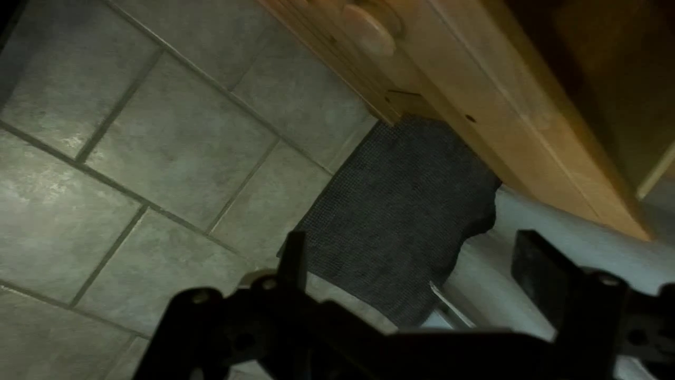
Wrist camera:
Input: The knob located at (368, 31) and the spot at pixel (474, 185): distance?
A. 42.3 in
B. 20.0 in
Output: A
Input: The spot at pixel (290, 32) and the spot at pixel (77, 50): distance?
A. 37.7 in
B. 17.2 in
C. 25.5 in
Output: B
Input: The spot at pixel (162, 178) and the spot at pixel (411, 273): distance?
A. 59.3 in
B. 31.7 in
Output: B
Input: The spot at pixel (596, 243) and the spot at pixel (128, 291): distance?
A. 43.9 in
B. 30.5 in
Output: A
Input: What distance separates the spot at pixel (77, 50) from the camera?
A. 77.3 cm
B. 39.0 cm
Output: A
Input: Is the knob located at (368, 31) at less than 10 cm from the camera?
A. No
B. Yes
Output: A
